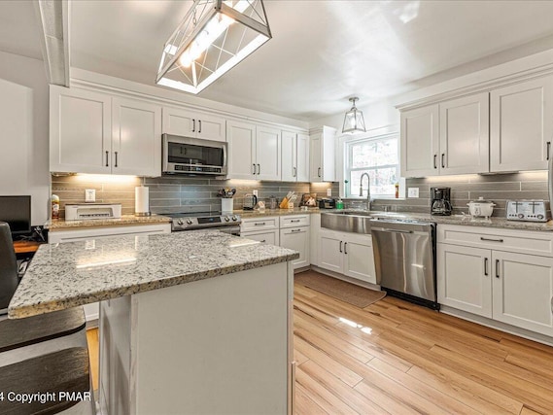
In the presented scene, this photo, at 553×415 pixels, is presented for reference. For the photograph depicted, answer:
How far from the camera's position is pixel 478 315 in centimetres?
251

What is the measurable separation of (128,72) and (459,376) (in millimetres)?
4019

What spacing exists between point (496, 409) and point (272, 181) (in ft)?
11.6

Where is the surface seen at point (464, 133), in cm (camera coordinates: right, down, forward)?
(192, -76, 285)

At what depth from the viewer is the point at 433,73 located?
3.14 meters

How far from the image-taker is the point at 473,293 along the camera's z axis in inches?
98.4

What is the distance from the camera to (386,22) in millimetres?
2214

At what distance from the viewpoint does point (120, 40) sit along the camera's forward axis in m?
2.48

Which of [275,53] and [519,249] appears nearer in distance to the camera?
[519,249]

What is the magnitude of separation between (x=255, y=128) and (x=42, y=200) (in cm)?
257

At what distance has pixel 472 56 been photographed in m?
2.79

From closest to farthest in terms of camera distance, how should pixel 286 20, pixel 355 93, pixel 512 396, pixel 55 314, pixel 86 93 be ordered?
pixel 55 314
pixel 512 396
pixel 286 20
pixel 86 93
pixel 355 93

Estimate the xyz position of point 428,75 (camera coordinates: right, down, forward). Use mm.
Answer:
(1733, -1510, 3185)

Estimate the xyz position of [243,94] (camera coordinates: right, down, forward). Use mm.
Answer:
(-451, -1548, 3852)

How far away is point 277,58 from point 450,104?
1.87 m

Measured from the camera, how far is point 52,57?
71.1 inches

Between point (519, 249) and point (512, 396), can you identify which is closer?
point (512, 396)

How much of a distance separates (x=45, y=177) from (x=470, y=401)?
13.1ft

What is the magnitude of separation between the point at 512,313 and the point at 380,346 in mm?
1158

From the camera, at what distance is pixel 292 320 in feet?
3.63

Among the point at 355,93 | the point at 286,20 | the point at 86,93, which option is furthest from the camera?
the point at 355,93

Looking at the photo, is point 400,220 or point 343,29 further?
point 400,220

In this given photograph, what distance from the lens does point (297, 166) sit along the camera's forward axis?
4505 millimetres
